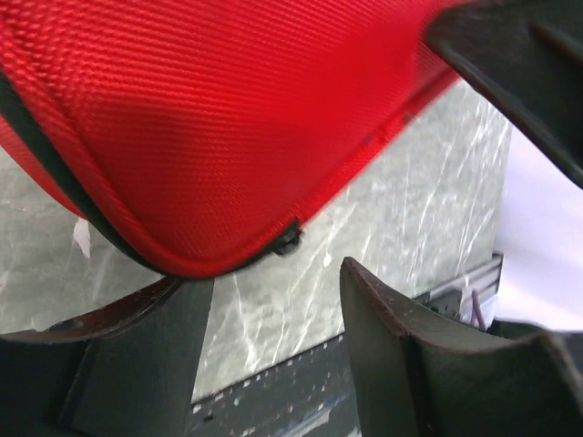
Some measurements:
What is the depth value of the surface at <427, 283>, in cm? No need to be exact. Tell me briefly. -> The distance between the lens and the surface at <427, 283> is 43 centimetres.
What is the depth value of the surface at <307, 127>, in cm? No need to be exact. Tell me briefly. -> The distance between the lens and the surface at <307, 127> is 11 centimetres.
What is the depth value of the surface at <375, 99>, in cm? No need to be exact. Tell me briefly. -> The distance between the lens and the surface at <375, 99> is 13 centimetres.
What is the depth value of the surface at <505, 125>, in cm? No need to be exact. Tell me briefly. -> The distance between the lens and the surface at <505, 125> is 52 centimetres.
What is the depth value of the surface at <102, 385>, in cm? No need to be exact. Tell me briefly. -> The distance between the lens and the surface at <102, 385> is 6 centimetres.
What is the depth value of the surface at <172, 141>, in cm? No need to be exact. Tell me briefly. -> The distance between the lens and the surface at <172, 141> is 8 centimetres.
